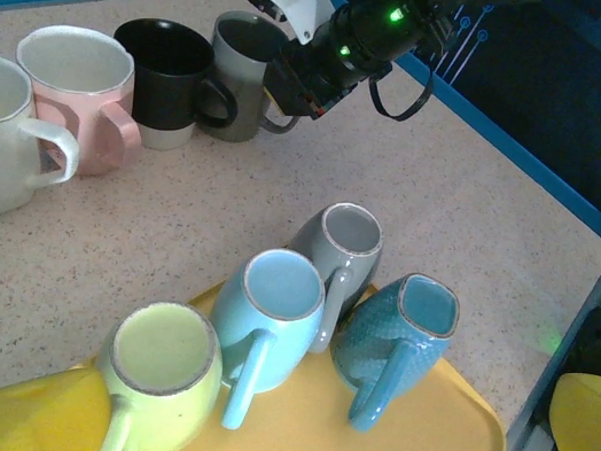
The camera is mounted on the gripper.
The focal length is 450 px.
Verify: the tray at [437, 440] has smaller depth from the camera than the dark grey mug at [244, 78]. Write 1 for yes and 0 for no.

1

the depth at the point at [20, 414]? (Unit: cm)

~7.2 cm

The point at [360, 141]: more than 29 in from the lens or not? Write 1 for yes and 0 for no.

0

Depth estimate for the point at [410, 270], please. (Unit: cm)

~47.8 cm

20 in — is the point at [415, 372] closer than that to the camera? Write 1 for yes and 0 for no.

1

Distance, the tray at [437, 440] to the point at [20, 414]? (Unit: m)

~0.368 m

